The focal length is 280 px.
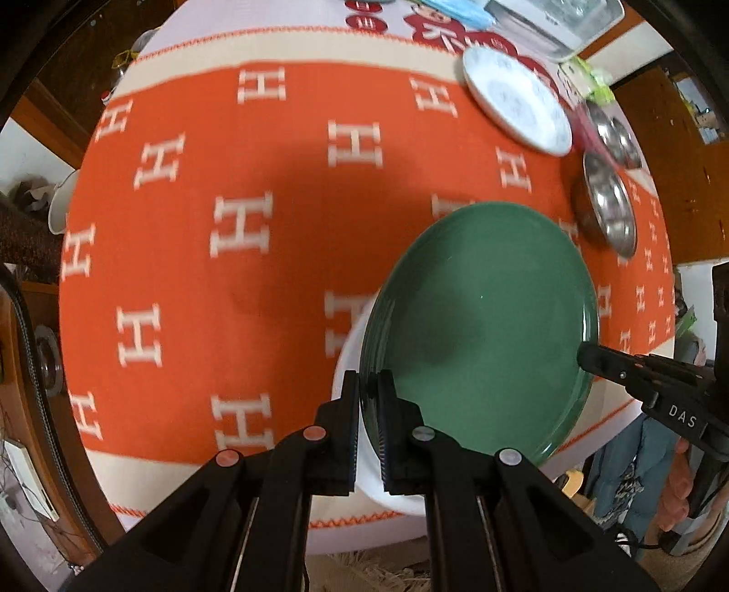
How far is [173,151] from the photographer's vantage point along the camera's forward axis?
0.564 ft

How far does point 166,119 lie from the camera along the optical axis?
0.168m

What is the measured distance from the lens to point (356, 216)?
0.206 metres

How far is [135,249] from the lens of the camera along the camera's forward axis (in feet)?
0.543

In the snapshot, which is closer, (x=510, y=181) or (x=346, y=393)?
(x=346, y=393)

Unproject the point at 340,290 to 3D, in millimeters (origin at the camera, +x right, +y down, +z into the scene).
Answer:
(-16, -13, 202)

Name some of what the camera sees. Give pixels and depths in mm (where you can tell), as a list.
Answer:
- orange cloth (205, 182): 180 mm
- white bowl (349, 364)
- white patterned plate (517, 100): 253 mm

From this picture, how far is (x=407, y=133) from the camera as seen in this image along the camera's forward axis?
0.218 metres

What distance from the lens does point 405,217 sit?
0.704 feet

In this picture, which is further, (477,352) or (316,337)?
(316,337)

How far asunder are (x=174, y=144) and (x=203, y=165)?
0.149 feet

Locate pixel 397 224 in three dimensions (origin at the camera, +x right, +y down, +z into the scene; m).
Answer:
(0.027, -0.066, 0.213)

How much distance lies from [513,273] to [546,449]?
0.131 meters

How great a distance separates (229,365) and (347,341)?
0.087 meters

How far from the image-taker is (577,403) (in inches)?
6.06

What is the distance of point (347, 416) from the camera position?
91 mm

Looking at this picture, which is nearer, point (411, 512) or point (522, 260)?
point (522, 260)

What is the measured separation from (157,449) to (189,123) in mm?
283
